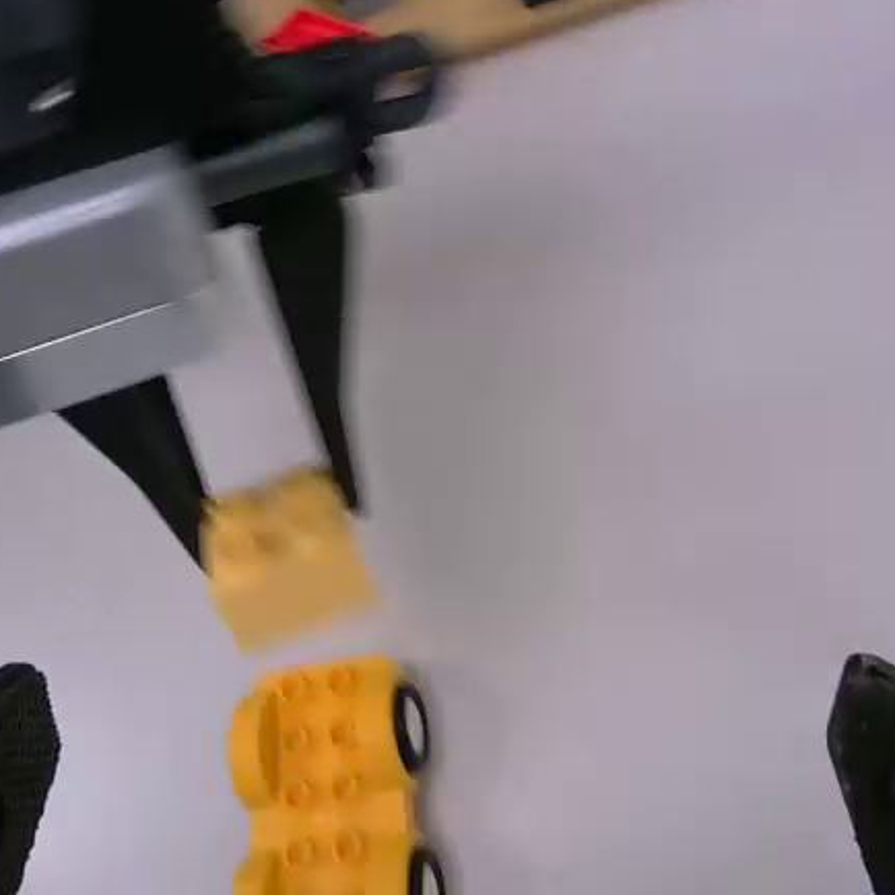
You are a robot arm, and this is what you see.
Input: How far in front of the tool tip does the dark wheel at pixel (411, 710) sit along the approach axis, ignoring sideways offset? (in cm) Roughly is fine.
Output: Around 13 centimetres.
Input: So is the yellow car left of the fingers, or right of them?
Output: Left.
Input: In the image from the wrist camera, what shift lines the gripper up on the dark wheel at pixel (411, 710)? (in cm) Roughly is fine.
Output: Left by 1 centimetre, down by 14 centimetres.
Input: How far forward, along the gripper's axis, is the yellow block at pixel (287, 566) from the tips of the jaws? (in cm) Roughly is fine.
Output: Around 7 centimetres.
